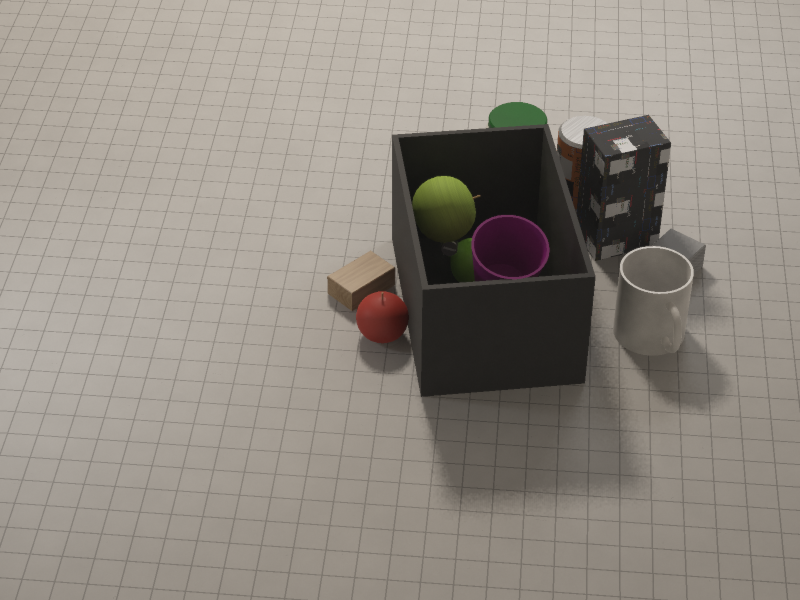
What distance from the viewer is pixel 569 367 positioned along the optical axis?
2.137 metres

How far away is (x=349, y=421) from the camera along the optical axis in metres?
2.109

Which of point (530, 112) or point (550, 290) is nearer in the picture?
point (550, 290)

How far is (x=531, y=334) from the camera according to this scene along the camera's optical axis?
2094 mm

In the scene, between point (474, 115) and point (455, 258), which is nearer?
point (455, 258)

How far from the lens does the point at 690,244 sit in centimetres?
229.8

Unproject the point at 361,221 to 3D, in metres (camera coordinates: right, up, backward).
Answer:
(-0.052, 0.105, -2.391)

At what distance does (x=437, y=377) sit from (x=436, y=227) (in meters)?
0.195

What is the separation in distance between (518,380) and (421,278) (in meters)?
0.196

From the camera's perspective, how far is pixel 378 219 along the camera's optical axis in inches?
94.27

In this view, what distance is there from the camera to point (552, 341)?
210.6cm

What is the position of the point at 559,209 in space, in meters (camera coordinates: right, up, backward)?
(0.196, 0.111, -2.199)

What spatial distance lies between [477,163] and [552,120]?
12.34 inches

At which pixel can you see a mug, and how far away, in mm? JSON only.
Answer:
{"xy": [650, 311], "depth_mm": 2149}

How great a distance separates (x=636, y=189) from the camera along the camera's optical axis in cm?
227.3

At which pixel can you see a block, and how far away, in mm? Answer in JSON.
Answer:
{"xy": [360, 279], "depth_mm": 2254}

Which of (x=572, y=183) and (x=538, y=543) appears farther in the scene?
(x=572, y=183)

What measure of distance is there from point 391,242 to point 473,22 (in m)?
0.549

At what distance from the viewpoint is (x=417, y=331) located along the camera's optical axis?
6.957 feet
